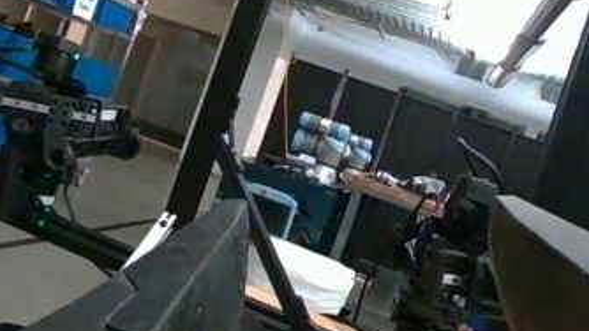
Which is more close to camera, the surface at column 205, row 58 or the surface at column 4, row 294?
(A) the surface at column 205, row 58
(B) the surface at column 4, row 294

(B)

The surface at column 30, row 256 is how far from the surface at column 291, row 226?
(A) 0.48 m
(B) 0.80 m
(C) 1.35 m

(C)

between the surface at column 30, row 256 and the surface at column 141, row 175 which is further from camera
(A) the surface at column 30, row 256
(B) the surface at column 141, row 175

(B)

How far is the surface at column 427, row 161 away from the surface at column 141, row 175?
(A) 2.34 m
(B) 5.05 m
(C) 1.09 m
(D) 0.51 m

(A)

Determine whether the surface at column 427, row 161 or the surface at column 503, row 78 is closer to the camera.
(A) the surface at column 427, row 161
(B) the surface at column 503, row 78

(A)

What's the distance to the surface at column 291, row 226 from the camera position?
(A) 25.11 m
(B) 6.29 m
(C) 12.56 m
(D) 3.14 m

(D)

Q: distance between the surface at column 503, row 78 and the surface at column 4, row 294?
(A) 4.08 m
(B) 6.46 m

(A)

